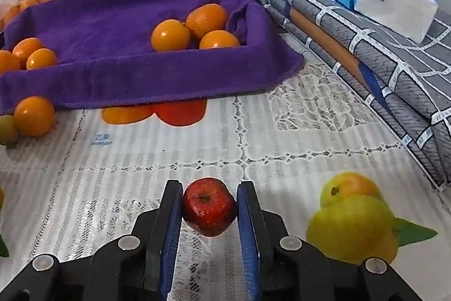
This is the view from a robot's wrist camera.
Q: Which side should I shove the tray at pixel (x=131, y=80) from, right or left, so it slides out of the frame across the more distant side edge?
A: Left.
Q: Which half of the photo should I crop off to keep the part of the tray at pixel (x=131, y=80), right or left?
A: Right.
